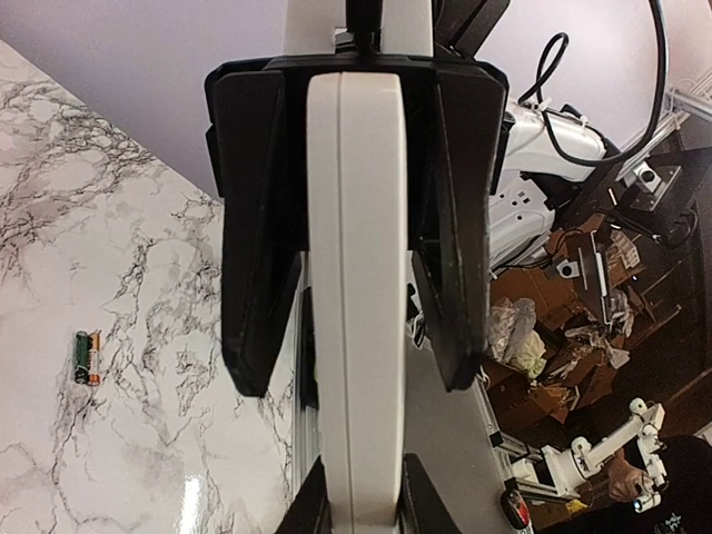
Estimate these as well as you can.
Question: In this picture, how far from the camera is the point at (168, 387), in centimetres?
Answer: 28.3 centimetres.

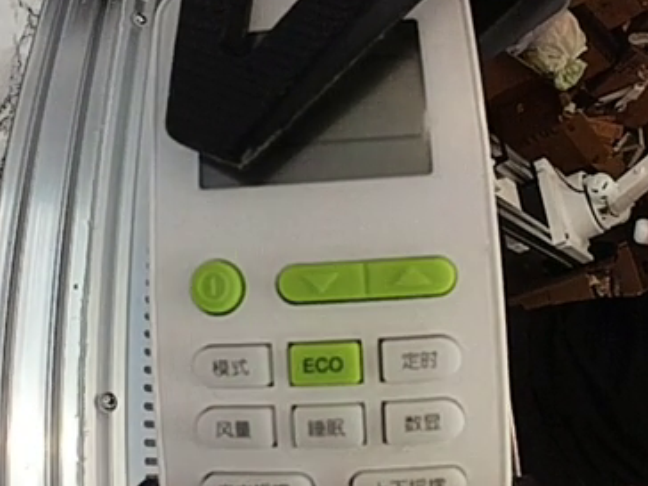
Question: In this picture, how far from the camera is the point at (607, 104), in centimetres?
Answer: 311.6 centimetres.

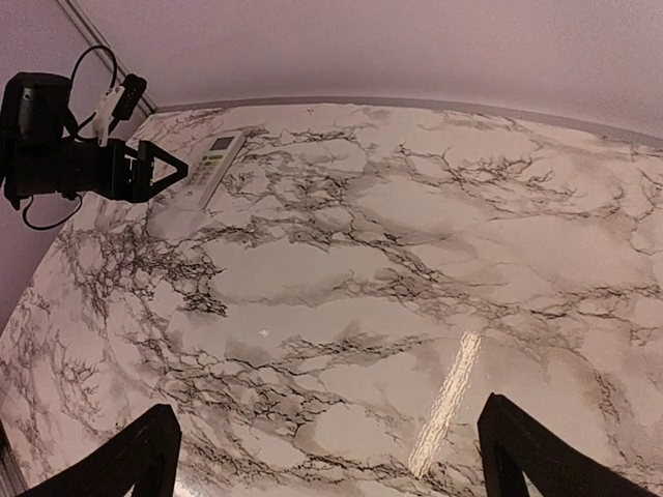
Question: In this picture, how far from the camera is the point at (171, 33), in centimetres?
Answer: 53.7 centimetres.

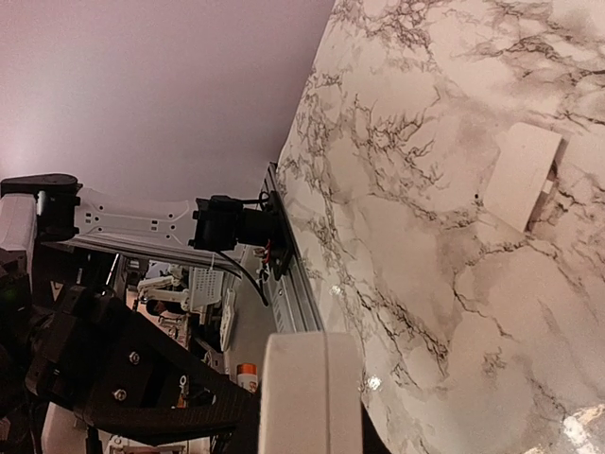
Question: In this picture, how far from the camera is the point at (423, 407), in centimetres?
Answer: 18.4 centimetres.

